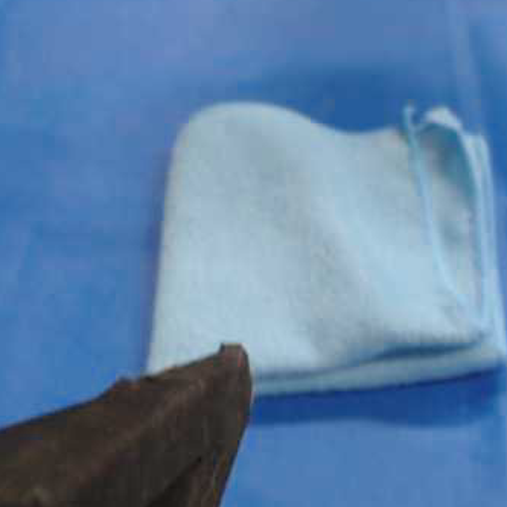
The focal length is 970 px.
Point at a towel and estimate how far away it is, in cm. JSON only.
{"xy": [332, 250], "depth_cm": 41.4}
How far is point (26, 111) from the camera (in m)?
0.522
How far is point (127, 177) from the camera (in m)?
0.485
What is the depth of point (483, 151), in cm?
46.9
